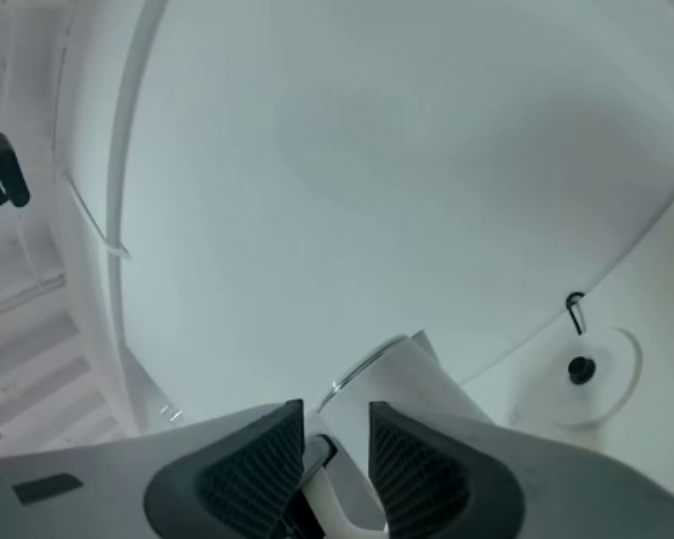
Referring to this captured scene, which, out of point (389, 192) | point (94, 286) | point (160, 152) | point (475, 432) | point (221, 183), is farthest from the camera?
point (94, 286)

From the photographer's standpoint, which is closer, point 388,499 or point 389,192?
point 388,499

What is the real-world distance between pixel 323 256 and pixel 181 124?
1.791ft

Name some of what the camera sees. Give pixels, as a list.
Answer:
- kettle (419,385)

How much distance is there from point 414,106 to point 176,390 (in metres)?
1.672

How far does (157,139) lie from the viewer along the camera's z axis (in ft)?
2.194

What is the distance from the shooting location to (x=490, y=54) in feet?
0.953

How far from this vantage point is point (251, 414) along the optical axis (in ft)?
0.299

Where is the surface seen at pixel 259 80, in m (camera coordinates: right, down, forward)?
(-0.160, -0.392, 0.466)

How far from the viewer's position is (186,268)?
30.95 inches

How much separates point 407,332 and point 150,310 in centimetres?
114.7

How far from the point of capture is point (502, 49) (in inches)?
11.01

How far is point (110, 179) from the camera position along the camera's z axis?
800 millimetres

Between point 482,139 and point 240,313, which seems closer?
point 482,139

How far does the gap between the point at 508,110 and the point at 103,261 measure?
1.620 meters

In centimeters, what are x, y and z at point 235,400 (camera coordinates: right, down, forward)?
(-40.9, 52.7, 95.1)

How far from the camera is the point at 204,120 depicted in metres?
0.563

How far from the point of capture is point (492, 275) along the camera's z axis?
0.401 metres
